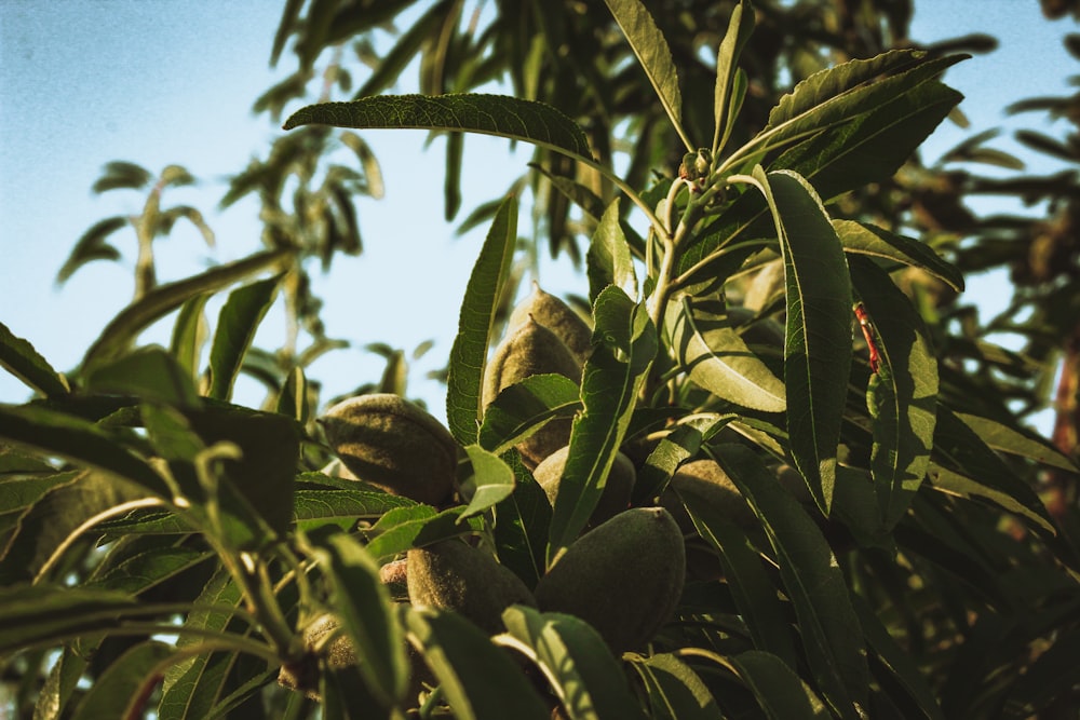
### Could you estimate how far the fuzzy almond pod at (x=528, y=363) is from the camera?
About 36.0 cm.

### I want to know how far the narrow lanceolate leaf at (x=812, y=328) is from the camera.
About 31.4 cm.

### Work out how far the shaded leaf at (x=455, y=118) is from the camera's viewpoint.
About 35.6 cm.

